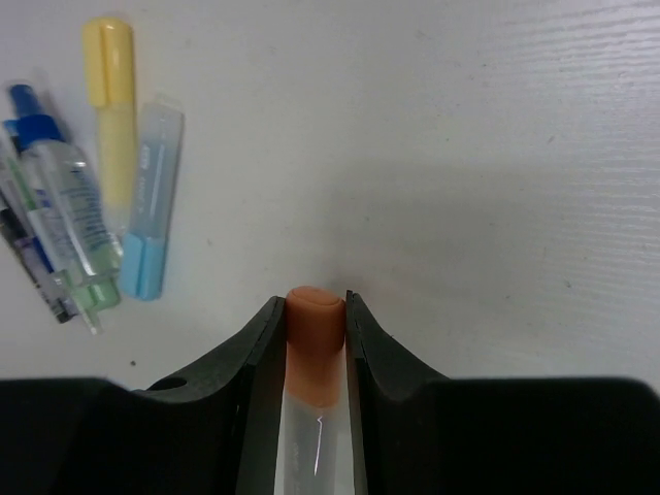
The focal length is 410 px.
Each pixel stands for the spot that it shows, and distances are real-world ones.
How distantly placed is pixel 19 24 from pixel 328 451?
317 millimetres

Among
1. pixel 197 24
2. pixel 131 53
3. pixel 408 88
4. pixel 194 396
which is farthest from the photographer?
pixel 131 53

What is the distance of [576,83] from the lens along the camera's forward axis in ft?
0.438

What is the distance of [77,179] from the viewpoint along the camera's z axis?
24.8cm

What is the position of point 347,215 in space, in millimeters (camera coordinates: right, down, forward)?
(7, -16, 184)

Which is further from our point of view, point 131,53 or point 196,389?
point 131,53

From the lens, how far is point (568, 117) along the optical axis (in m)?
0.137

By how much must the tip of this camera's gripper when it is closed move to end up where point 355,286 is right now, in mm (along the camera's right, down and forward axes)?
(16, -2, 42)

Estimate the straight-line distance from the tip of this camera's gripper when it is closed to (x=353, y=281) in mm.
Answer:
45

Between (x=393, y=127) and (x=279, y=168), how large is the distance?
0.193 feet

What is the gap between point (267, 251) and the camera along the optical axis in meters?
0.210

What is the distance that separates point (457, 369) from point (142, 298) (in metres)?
0.187

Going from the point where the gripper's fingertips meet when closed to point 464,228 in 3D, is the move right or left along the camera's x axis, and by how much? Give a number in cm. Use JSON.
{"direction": "right", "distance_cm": 5.8}

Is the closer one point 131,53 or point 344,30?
point 344,30

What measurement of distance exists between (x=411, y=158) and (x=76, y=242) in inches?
8.14

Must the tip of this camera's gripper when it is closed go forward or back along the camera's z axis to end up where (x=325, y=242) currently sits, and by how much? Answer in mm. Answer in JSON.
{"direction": "forward", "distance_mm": 44}

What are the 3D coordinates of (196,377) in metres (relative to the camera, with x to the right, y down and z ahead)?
(-0.025, 0.024, 0.076)

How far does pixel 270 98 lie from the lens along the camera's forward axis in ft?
0.617

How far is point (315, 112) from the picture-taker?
0.180 m

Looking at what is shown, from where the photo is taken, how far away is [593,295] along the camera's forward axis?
0.146 metres

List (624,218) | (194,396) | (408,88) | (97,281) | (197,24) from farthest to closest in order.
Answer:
1. (97,281)
2. (197,24)
3. (408,88)
4. (624,218)
5. (194,396)

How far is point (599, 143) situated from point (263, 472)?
14.2 cm

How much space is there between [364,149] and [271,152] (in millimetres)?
48

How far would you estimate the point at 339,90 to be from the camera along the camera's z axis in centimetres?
17.2

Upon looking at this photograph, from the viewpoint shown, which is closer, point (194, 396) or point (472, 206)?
point (194, 396)

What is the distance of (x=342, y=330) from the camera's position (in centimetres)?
14.0

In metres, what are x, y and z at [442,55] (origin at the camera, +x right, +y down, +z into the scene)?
(0.041, -0.072, 0.150)
